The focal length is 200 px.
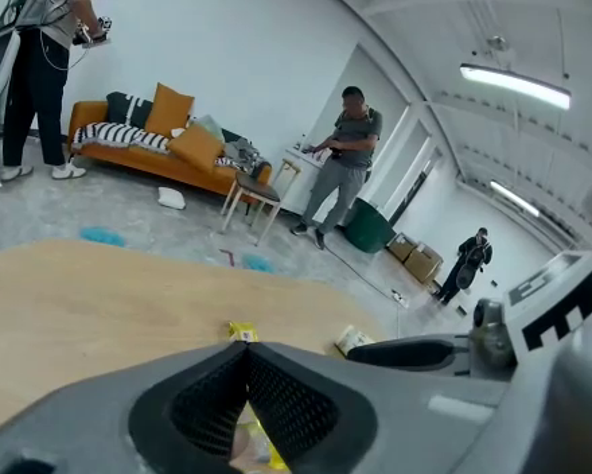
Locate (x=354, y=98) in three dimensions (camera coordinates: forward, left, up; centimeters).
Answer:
(169.8, -58.2, 124.7)

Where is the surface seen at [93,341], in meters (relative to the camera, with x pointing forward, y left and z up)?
(0.155, 0.242, -0.133)

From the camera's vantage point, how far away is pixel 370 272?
2.634 meters

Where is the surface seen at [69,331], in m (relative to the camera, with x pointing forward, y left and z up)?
(0.138, 0.271, -0.121)

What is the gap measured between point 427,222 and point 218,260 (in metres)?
5.435

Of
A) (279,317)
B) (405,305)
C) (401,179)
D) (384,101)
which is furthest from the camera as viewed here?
(401,179)

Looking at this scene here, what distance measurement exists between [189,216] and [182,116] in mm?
1012

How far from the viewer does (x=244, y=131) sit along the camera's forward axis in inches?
80.48

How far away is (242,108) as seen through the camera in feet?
6.247

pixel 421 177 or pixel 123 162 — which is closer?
pixel 123 162

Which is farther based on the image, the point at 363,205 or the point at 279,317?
the point at 363,205

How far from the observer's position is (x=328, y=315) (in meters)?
0.508

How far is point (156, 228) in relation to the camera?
1.052 m

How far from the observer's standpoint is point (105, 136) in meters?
0.958

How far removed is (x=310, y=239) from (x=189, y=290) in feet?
6.990

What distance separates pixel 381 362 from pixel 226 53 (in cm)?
244.4

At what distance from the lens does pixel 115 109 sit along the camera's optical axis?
1.207 meters

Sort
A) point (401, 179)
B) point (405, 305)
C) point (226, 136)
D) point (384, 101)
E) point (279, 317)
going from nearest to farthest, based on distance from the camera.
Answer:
point (279, 317), point (226, 136), point (405, 305), point (384, 101), point (401, 179)

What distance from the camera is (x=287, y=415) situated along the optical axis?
0.221 feet

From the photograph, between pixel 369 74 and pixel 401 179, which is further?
pixel 401 179

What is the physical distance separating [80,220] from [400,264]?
4989 mm

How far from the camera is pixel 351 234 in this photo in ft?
11.017

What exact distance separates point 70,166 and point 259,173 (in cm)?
152.6
